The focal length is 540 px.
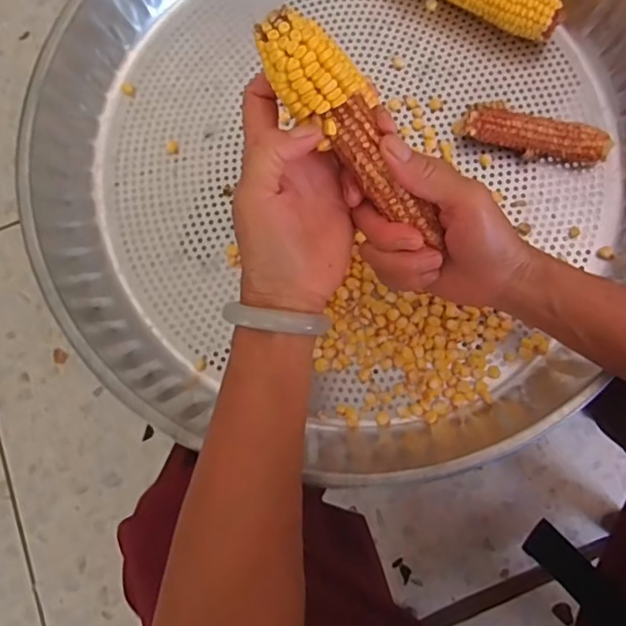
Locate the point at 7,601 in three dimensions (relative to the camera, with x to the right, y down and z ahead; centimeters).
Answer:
(-41.9, 39.7, 84.6)

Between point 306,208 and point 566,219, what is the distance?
24.4 cm

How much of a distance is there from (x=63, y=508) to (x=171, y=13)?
69.3cm

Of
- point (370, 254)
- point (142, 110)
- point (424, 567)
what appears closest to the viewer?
point (370, 254)

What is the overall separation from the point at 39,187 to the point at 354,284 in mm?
251

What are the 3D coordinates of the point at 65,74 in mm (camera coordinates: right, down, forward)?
(-195, -192, 440)

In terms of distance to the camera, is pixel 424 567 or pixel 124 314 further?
pixel 424 567

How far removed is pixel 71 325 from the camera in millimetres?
400

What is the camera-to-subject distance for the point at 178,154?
46.3 centimetres

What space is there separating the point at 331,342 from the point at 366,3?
12.20 inches

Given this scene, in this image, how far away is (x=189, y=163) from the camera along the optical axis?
46.5cm

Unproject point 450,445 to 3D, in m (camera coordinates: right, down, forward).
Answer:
(0.101, 0.095, 0.386)

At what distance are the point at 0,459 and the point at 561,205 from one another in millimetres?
854

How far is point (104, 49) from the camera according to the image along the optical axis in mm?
460

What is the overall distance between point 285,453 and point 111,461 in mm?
621

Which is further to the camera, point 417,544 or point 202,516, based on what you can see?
point 417,544

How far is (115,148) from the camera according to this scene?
47.2 cm

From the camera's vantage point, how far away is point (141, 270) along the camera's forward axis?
459 mm

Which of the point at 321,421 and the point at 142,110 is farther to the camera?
the point at 142,110

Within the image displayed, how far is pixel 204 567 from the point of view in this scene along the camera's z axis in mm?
287

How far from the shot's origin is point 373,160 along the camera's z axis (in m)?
0.29

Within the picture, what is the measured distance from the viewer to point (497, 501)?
763mm

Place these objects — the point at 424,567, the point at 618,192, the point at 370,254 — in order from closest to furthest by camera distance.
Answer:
the point at 370,254, the point at 618,192, the point at 424,567
